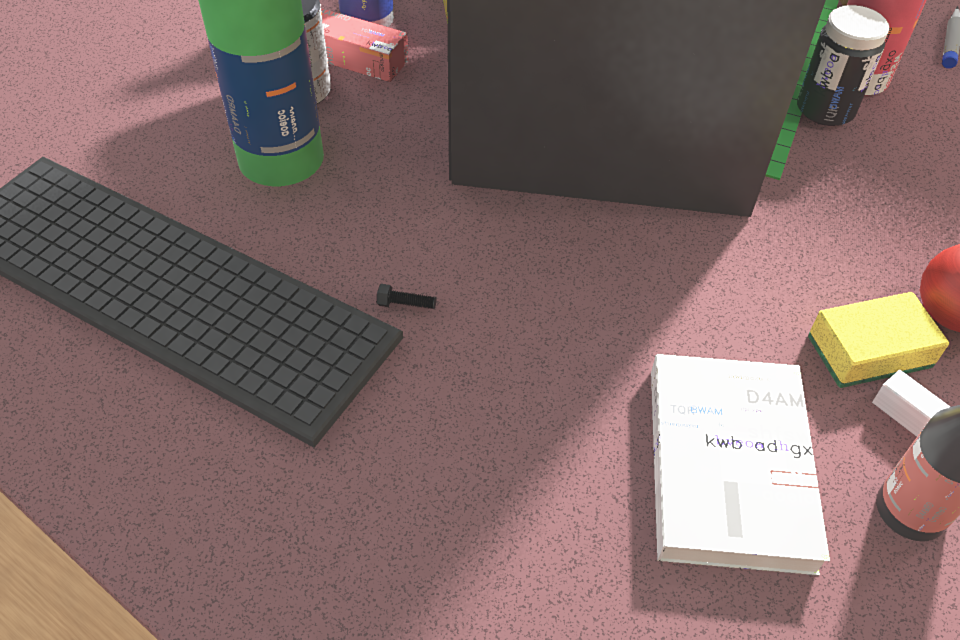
- Compute the depth of the jar at (842,65) in camera coordinates. Give it in mm.
= 944
- What's the camera's distance to the spot at (791,121) in mm?
= 1012
- Does the keyboard at (189,300) fall at a range of less than 2000 mm from the camera?
= yes
- Which of the marker at (952,41) and the spot at (589,98) is the camera farther from?
= marker at (952,41)
- Between the book at (734,466) and the jar at (842,65), what's the distance in mm?
= 468
